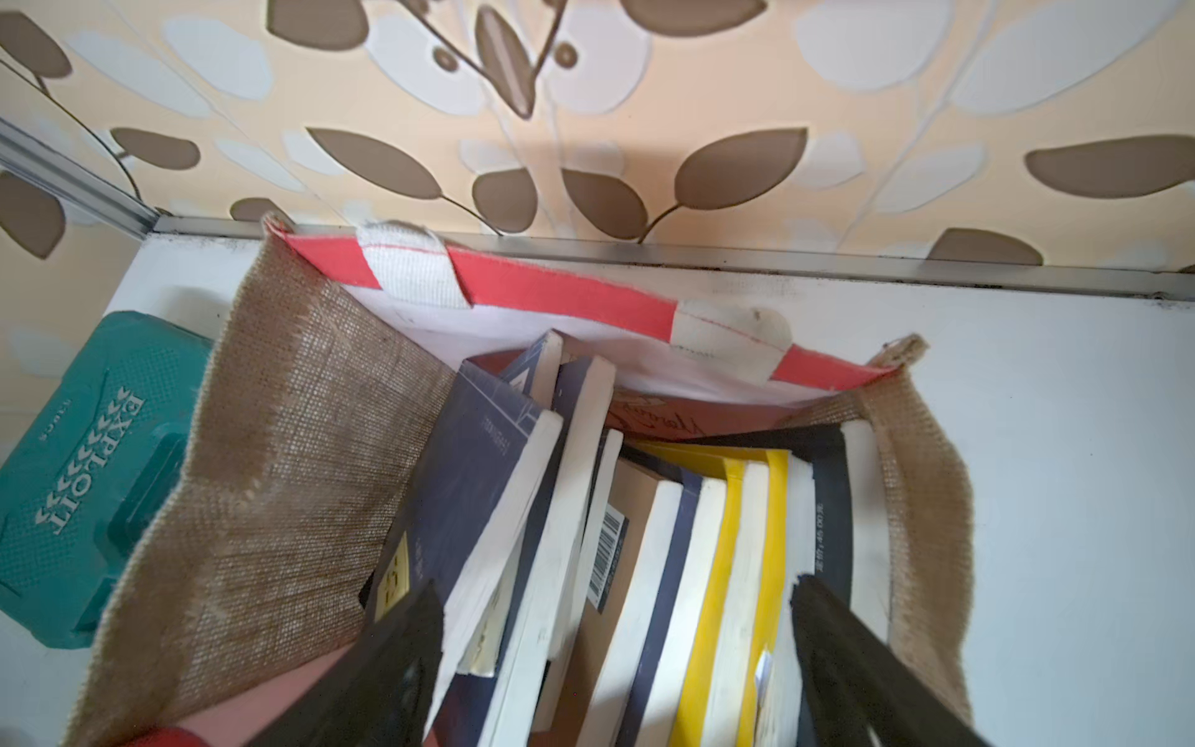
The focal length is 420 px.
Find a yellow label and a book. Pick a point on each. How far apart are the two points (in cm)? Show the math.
Yellow label: at (396, 579), depth: about 21.2 cm
Book: at (645, 496), depth: about 19.4 cm
Gap across the image: about 13.3 cm
Depth gap = 21.2 - 19.4 = 1.8 cm
Straight-line distance = sqrt(gap across the image^2 + depth gap^2) = sqrt(13.3^2 + 1.8^2) = 13.4 cm
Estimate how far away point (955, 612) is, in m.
0.117
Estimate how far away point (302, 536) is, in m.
0.203
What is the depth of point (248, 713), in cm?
16.5
